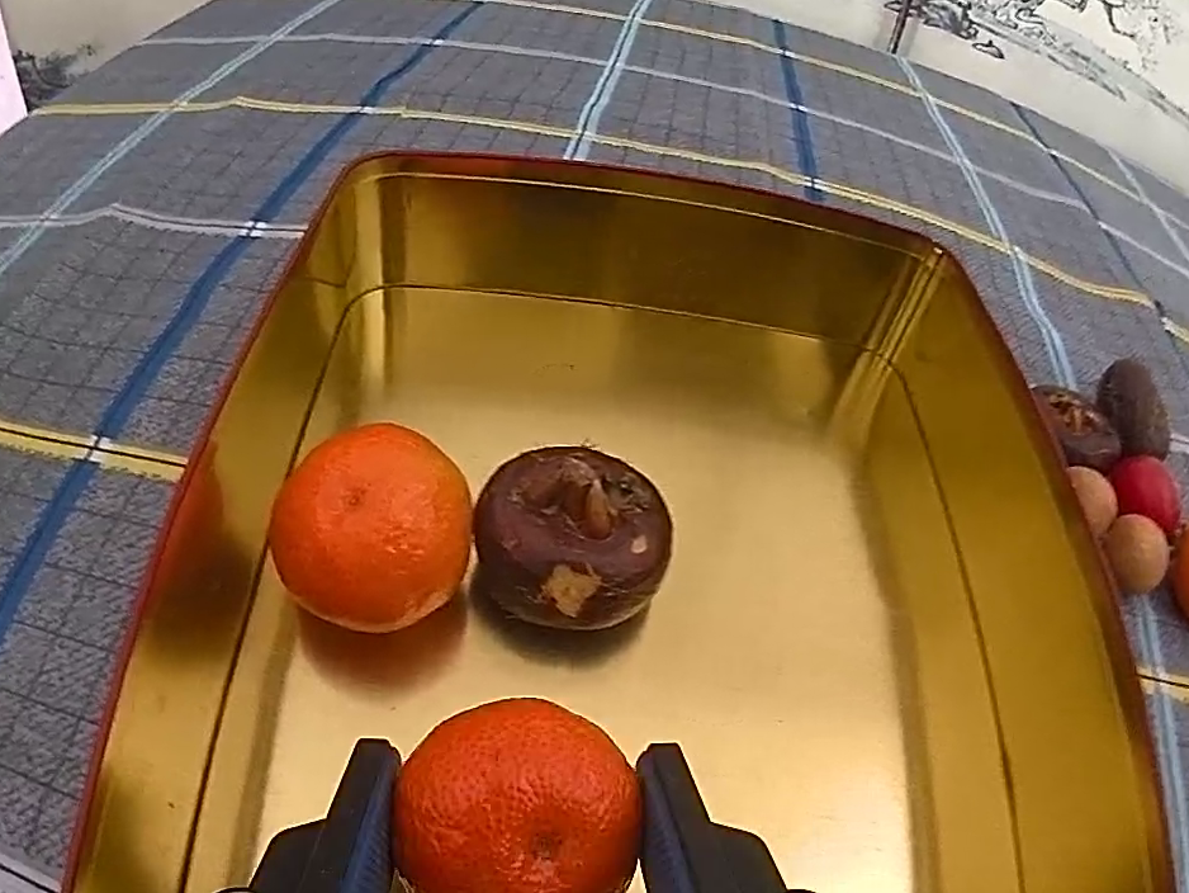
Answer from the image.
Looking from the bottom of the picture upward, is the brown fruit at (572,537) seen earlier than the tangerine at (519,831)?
No.
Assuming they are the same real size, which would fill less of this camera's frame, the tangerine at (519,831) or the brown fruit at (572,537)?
The brown fruit.
